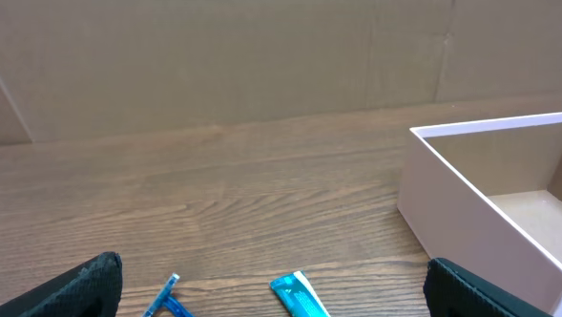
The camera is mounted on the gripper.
The spot at pixel (165, 245) appears at a camera distance of 13in.
When the spot at pixel (278, 129) and the spot at pixel (496, 248) are compared by distance to the camera, the closer is the spot at pixel (496, 248).
From the viewpoint of this photo, the spot at pixel (188, 85) is 22in away.
The spot at pixel (475, 279) lies at roughly 3in from the camera.
The depth of the spot at pixel (21, 187) is 18in.
The 3D distance between the spot at pixel (188, 85) and the spot at pixel (475, 279) comes to 22in.
